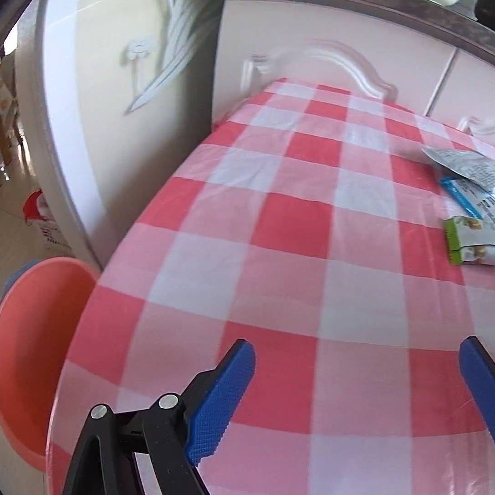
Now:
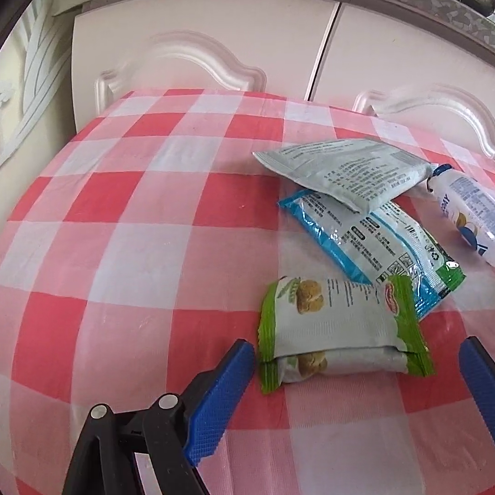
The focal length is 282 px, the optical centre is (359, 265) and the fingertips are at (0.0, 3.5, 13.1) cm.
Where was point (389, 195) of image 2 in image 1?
out of view
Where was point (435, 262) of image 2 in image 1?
out of view
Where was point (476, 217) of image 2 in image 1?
out of view
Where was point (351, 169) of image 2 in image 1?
[478, 169]
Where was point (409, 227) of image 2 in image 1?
out of view
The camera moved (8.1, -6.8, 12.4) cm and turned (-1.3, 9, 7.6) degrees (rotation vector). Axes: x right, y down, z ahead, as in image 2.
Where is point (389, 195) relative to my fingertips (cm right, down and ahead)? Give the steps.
Same point in image 1: out of view, so can't triangulate
Estimated depth ~ 18.3 cm
Right of the camera ~ 2.0 cm
Down from the camera ~ -4.7 cm
Offset = (right, down, depth) - fingertips = (2.0, -4.7, 18.3) - (0.0, 3.5, 13.1) = (2.0, -8.2, 5.2) cm
Would closing now pinch that exact spot? no
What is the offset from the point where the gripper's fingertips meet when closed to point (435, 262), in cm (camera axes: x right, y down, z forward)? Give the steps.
Same point in image 1: out of view, so can't triangulate
Estimated depth ~ 17.9 cm
Right of the camera = (x - centre x) * depth / focal length = (435 - 359) * 17.9 / 282 = 4.8 cm
Down from the camera = (y - centre y) * depth / focal length = (262 - 265) * 17.9 / 282 = -0.2 cm
Offset = (right, down, depth) - fingertips = (4.8, -0.2, 17.9) - (0.0, 3.5, 13.1) = (4.8, -3.7, 4.8) cm
Would closing now pinch that exact spot? no
